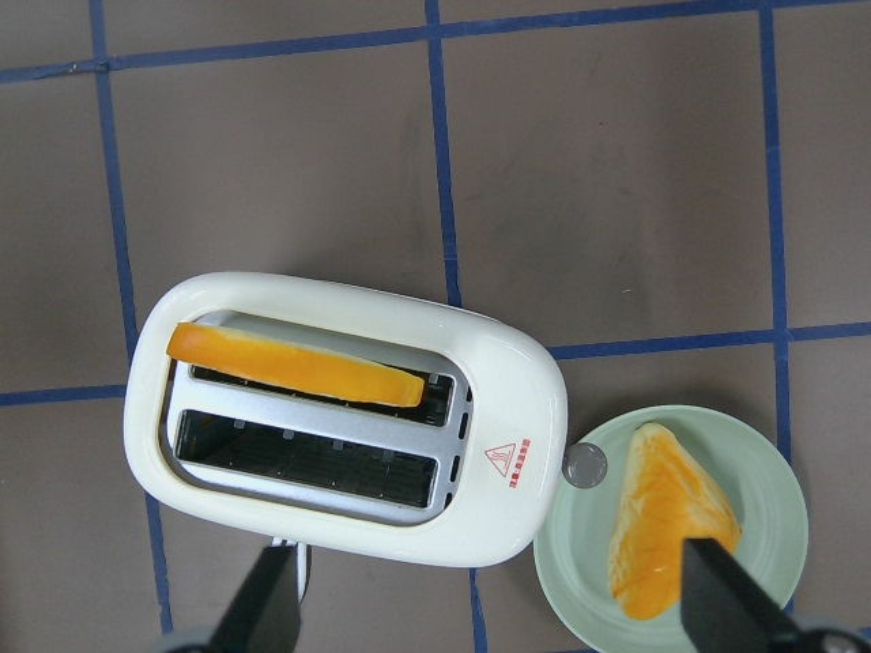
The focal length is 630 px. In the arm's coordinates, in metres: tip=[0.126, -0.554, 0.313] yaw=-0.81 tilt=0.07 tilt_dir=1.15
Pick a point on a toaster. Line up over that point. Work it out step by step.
Toaster: at (445, 479)
Spot straight below the gripper: (472, 434)
Error right in the image ≈ -0.014 m
Error up in the image ≈ -0.023 m
Image right, in the arm's axes = (cos(yaw), sin(yaw)) = (cos(-0.81), sin(-0.81)) = (0.689, -0.724)
Image up, in the arm's axes = (-sin(yaw), cos(yaw)) = (0.724, 0.689)
Move = error right × image right + error up × image up = -0.014 × (0.689, -0.724) + (-0.023) × (0.724, 0.689) = (-0.026, -0.006) m
Target = tip + move = (0.126, -0.554) + (-0.026, -0.006) = (0.100, -0.560) m
Distance to move = √((-0.026)² + (-0.006)²) = 0.027 m
Lined up before moving (within 0.02 m)? 0.027 ≥ 0.02, so no
